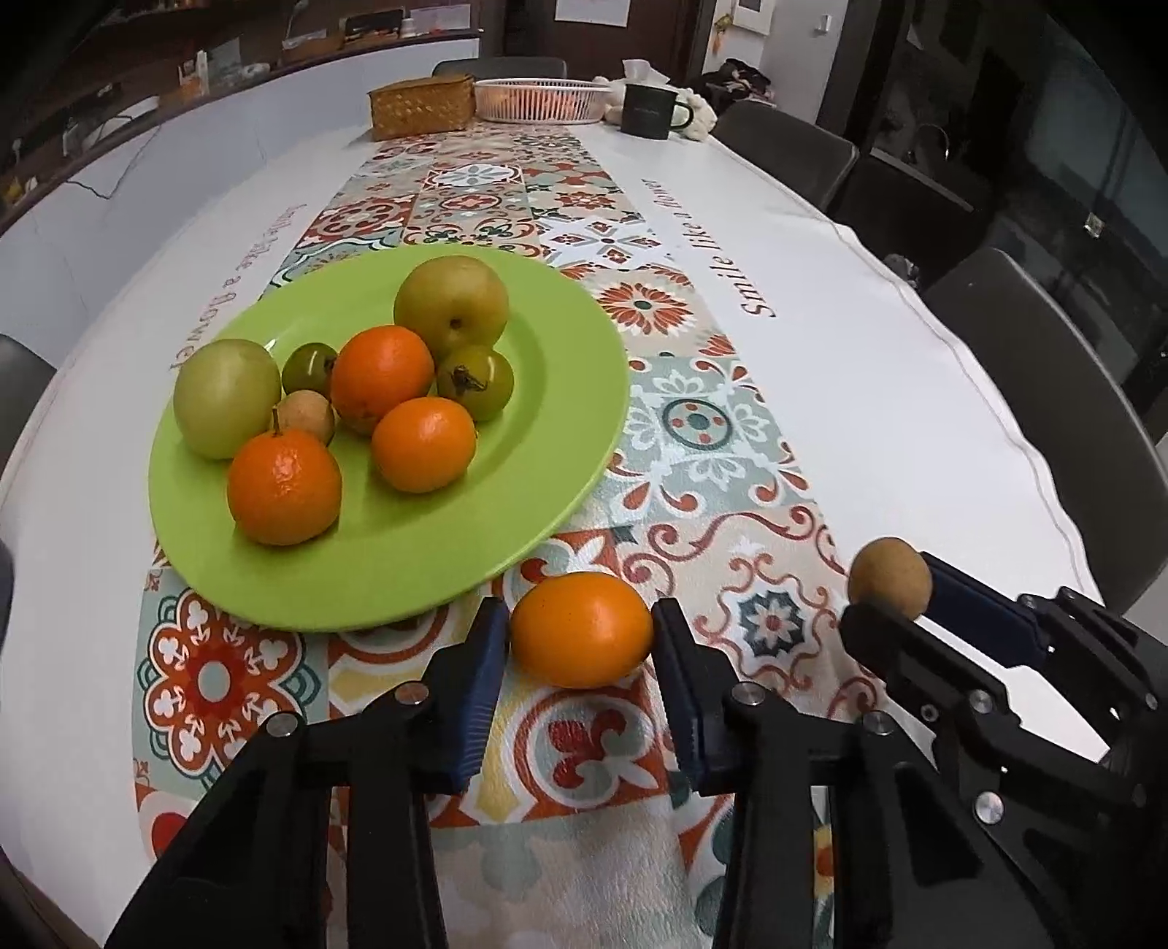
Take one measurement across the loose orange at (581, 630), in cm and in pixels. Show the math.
Real span ≈ 3.1 cm
Endpoints: (581, 571), (581, 690)
Span in pixels = 690 - 571 = 119 px
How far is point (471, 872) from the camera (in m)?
0.091
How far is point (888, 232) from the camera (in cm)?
144.5
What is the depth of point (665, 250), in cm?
28.6
